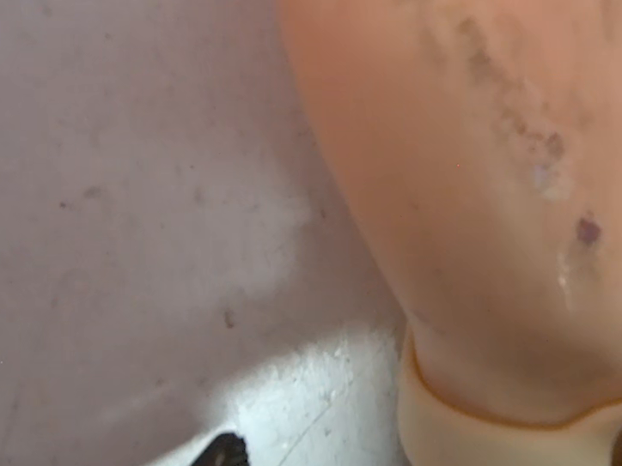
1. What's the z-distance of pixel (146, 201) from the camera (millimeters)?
98 millimeters
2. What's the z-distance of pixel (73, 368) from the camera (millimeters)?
105 millimeters
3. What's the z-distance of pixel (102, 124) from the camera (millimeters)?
92 millimeters
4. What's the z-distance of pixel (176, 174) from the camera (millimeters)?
98 millimeters
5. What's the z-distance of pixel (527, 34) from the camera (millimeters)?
65 millimeters
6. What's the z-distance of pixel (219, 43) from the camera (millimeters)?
91 millimeters
